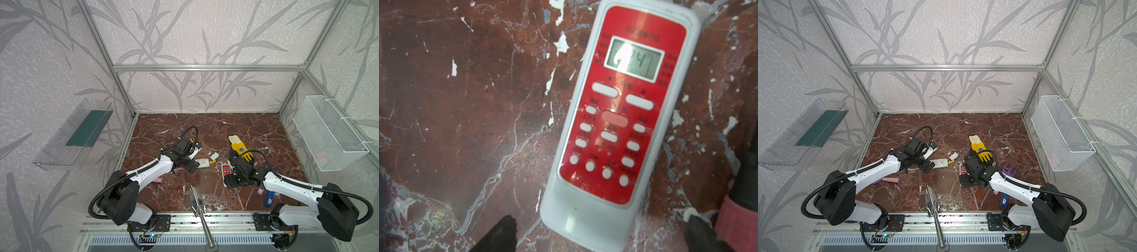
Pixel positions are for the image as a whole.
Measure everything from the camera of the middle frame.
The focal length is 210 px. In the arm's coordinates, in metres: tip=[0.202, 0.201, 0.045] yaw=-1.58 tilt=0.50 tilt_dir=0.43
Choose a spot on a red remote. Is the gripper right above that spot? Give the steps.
Red remote: pixel (617, 126)
Where the gripper would land: (604, 204)
Gap right in the image ≈ 0.008 m
Gap up in the image ≈ 0.040 m
Image right, in the arm's axes = (cos(yaw), sin(yaw)) = (cos(-1.58), sin(-1.58)) = (-0.009, -1.000)
Image up, in the arm's axes = (-sin(yaw), cos(yaw)) = (1.000, -0.009)
Move = gap right × image right + gap up × image up = 0.008 × (-0.009, -1.000) + 0.040 × (1.000, -0.009) = (0.040, -0.008) m
Target = tip + move = (0.202, 0.201) + (0.040, -0.008) = (0.242, 0.193) m
Distance to move = √(0.040² + (-0.008)²) = 0.041 m
Lined up (within 0.02 m)? 0.041 ≥ 0.02, so no
